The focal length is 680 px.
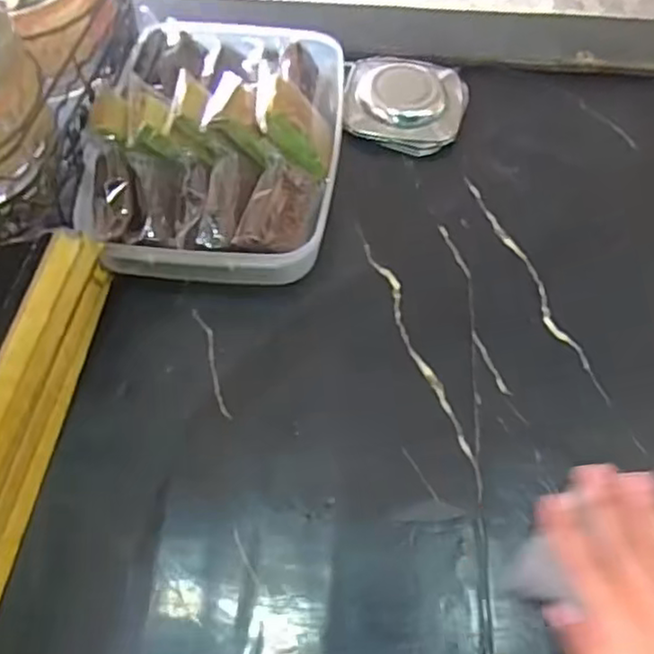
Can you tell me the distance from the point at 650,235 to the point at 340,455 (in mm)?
324

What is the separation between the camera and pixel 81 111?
0.534 metres

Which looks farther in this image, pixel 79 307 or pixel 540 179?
pixel 540 179

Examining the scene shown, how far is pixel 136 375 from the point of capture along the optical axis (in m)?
0.492

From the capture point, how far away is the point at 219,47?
0.626 meters

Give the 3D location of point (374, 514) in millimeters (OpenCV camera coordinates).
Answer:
(31, 124, 448)

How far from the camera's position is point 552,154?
61.7 centimetres

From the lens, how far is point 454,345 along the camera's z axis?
1.671 ft

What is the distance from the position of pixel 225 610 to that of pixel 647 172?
0.502m

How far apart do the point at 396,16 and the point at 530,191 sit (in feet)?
0.847

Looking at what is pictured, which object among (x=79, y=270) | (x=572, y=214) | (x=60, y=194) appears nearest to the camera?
(x=79, y=270)

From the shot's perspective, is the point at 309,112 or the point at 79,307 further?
the point at 309,112

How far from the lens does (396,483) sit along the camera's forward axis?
45.7cm

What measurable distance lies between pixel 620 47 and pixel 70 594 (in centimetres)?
68.5

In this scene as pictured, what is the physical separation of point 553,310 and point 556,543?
18.5 centimetres

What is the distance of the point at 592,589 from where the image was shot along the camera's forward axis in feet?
1.269

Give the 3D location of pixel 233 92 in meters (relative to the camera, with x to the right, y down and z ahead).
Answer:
(-0.077, -0.193, 0.559)

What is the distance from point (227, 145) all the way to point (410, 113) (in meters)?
0.186

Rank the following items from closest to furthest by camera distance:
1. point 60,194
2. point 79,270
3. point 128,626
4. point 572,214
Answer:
point 128,626 → point 79,270 → point 60,194 → point 572,214

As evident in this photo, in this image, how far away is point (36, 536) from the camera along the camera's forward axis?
0.437 metres

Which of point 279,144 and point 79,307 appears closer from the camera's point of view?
point 79,307

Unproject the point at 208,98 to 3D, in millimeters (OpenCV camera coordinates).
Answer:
(-96, -187, 553)

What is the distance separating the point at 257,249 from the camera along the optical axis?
0.514m
